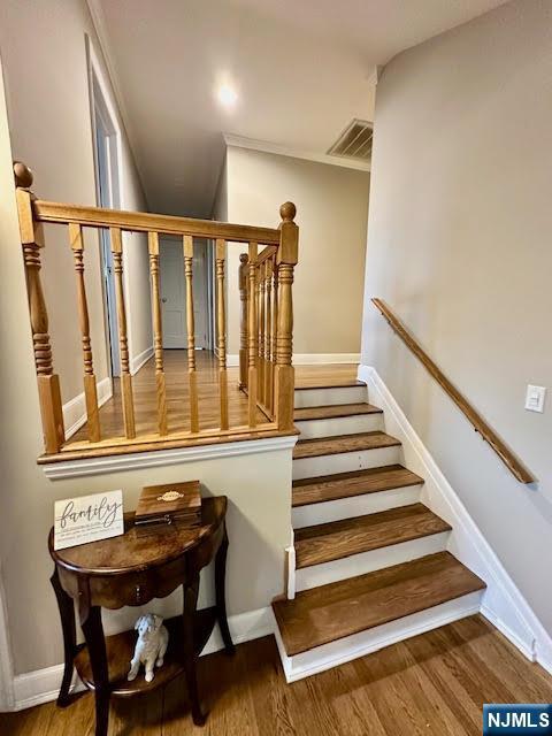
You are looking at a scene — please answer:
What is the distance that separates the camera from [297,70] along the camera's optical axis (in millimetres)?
2391

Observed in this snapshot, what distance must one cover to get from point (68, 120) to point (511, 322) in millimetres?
2318

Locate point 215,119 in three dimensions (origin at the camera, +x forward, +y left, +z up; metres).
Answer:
(3.05, 0.58, 2.40)

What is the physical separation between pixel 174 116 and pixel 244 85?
0.86 m

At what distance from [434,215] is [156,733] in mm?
2750

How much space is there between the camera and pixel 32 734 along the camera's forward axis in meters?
1.09

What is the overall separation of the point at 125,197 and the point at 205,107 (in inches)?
44.6

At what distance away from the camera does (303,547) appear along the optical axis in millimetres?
1601

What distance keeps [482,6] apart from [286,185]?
2.33 m

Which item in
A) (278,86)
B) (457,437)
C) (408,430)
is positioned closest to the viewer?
(457,437)

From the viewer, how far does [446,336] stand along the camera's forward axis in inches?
73.7

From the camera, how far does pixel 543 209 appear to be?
137 centimetres

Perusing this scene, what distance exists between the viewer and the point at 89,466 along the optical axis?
1115 mm

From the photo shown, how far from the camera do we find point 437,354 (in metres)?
1.94

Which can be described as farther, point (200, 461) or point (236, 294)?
point (236, 294)

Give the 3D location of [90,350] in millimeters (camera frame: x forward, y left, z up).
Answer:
(1079, 634, 61)

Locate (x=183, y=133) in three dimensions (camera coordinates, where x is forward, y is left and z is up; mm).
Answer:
(3342, 978, 2473)

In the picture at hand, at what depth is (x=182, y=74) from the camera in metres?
2.46

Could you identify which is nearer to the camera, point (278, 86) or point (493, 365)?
point (493, 365)

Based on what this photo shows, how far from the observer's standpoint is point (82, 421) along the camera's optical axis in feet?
4.76

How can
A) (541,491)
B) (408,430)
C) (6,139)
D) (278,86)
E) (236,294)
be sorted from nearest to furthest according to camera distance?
(6,139) < (541,491) < (408,430) < (278,86) < (236,294)

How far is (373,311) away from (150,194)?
466cm

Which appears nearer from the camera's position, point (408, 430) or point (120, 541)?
point (120, 541)
